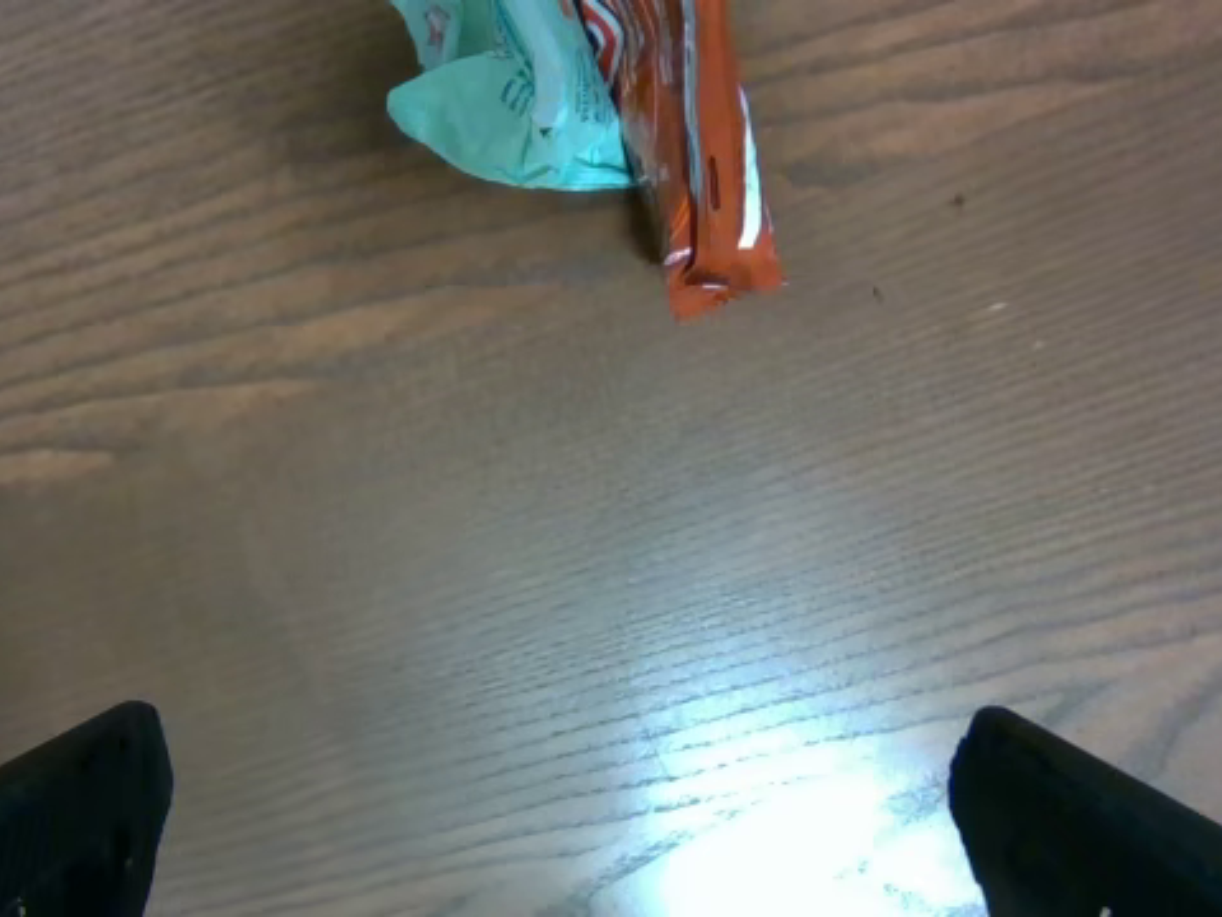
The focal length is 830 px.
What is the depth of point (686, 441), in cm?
26.8
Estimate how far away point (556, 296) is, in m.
0.27
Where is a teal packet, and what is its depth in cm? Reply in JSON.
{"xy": [505, 105], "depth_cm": 22.4}
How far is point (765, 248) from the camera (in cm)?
24.5
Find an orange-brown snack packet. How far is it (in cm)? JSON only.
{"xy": [663, 42], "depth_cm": 23.5}
